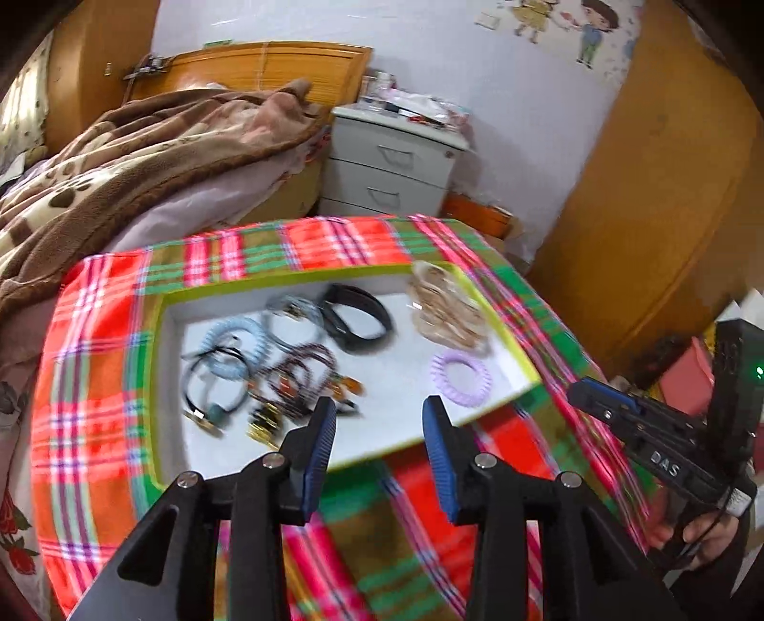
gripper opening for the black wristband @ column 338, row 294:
0.067 m.
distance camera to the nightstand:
0.781 m.
